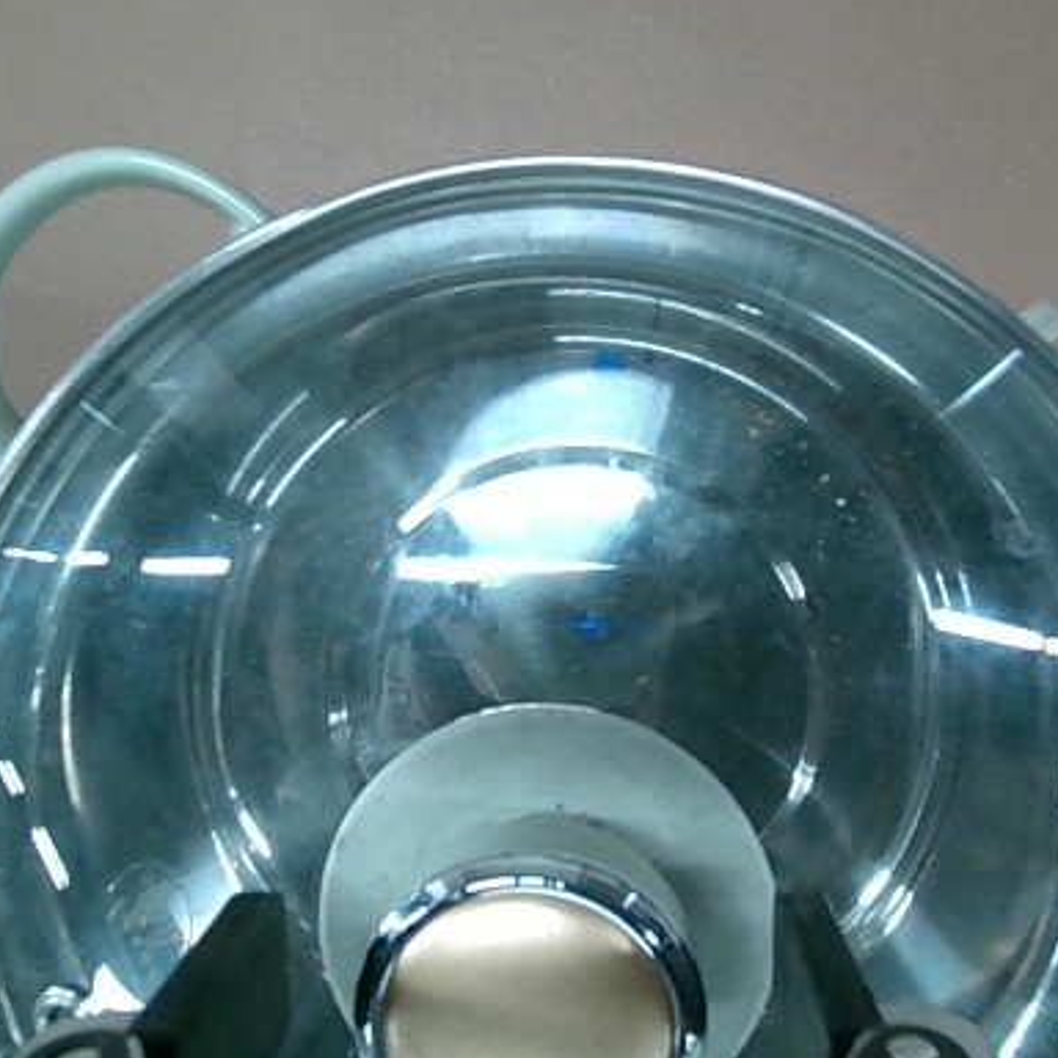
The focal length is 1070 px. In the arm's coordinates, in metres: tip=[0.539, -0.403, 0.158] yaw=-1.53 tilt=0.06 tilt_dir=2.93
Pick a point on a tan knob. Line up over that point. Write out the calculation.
Tan knob: at (527, 1020)
Where the gripper would land: (528, 934)
Offset right in the picture: about 0.002 m
Offset up in the picture: about 0.004 m
Picture right, in the arm's axes = (cos(yaw), sin(yaw)) = (cos(-1.53), sin(-1.53)) = (0.041, -0.999)
Picture up, in the arm's axes = (-sin(yaw), cos(yaw)) = (0.999, 0.041)
Move = offset right * picture right + offset up * picture up = 0.002 * (0.041, -0.999) + 0.004 * (0.999, 0.041) = (0.004, -0.002) m
Goal = tip + move = (0.539, -0.403) + (0.004, -0.002) = (0.543, -0.405) m
Distance to move = sqrt(0.004^2 + (-0.002)^2) = 0.004 m
Lined up before the move (within 0.02 m)? 0.004 < 0.02, so yes
